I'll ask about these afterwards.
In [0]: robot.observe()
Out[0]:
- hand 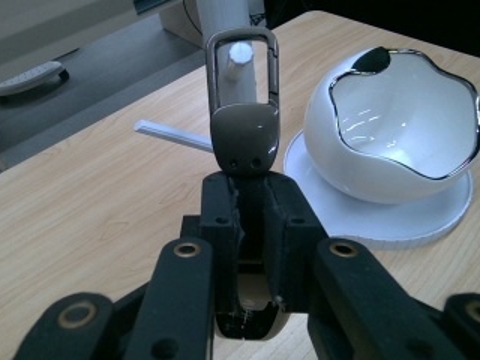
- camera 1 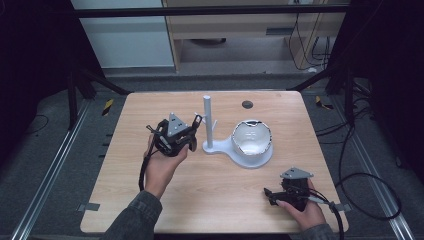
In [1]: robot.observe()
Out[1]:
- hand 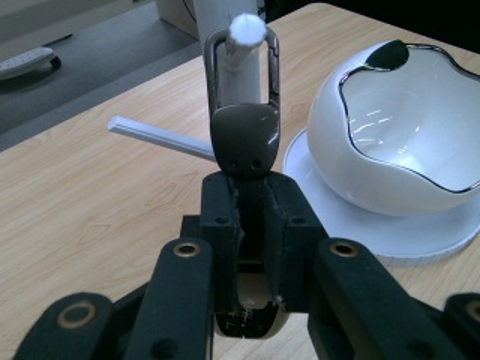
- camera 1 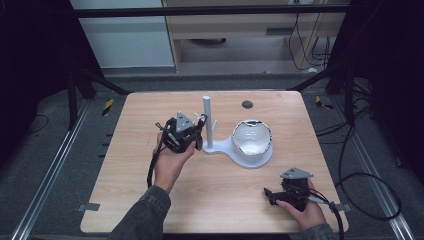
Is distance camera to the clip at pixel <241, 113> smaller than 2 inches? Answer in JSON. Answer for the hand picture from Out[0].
{"result": false}
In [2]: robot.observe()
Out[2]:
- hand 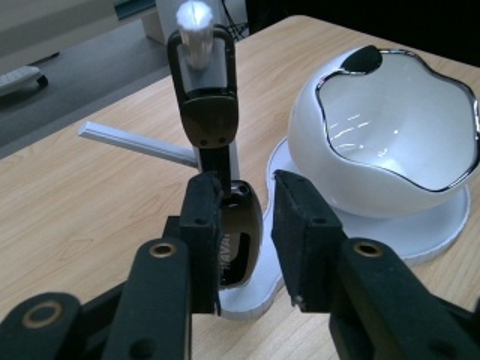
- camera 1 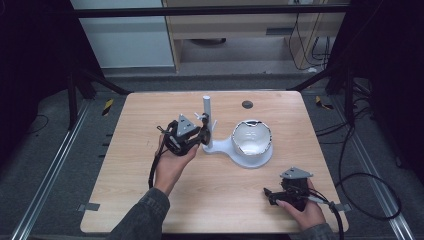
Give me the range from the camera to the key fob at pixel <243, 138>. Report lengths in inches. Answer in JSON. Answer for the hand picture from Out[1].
{"result_in": 4.1}
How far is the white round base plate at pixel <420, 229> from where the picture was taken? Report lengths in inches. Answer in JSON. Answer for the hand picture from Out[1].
{"result_in": 10.3}
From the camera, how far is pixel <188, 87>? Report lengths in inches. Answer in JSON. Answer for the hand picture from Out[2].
{"result_in": 4.7}
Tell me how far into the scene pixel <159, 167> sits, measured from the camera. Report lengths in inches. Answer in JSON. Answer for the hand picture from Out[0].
{"result_in": 14.7}
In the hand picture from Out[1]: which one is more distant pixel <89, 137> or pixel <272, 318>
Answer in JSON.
{"result": "pixel <89, 137>"}
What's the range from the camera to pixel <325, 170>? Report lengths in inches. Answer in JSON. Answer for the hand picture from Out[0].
{"result_in": 10.9}
